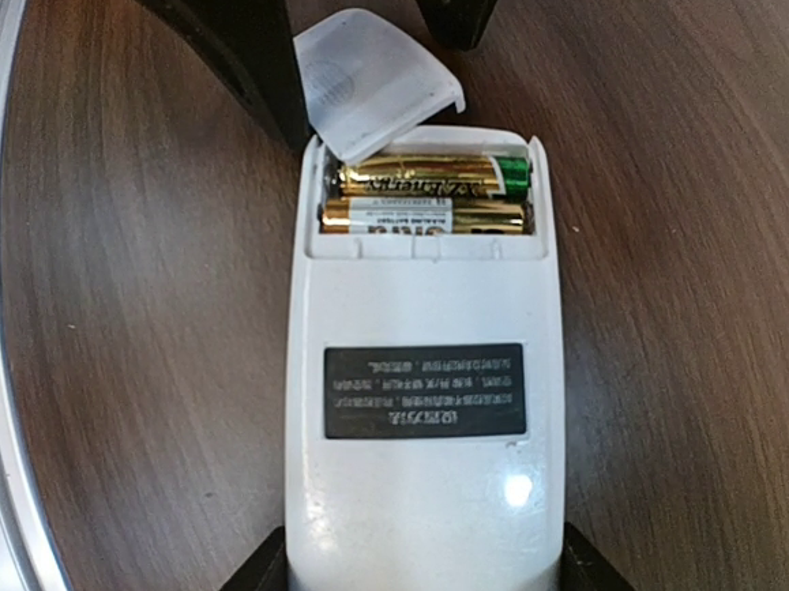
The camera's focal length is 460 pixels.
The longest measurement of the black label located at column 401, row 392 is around 3.6 cm.
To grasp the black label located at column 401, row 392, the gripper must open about 1.6 cm.
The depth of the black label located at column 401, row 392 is 8.2 cm.
